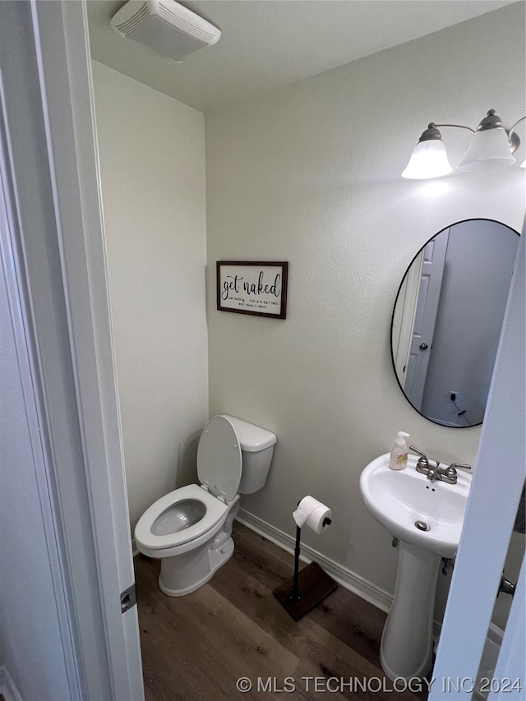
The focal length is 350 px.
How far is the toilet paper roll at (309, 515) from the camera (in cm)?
157.4
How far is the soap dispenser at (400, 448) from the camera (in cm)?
144.7
